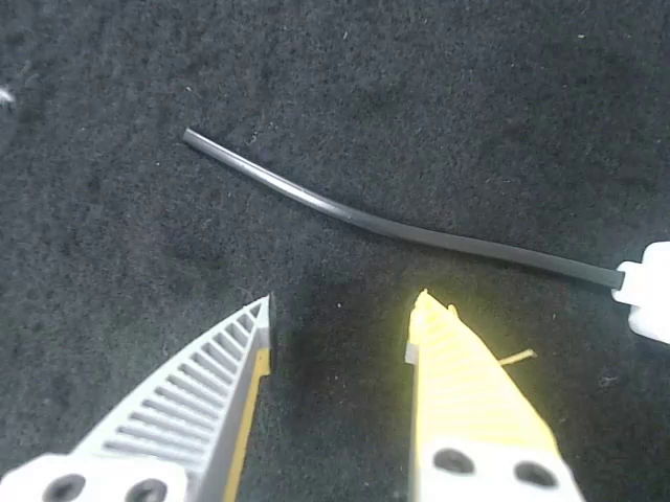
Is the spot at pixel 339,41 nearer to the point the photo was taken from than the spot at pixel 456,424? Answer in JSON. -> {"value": false}
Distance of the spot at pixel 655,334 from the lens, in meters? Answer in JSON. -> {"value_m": 0.13}
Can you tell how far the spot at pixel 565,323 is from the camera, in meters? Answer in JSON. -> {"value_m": 0.13}
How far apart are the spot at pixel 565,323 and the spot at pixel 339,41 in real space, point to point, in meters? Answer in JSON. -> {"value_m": 0.10}
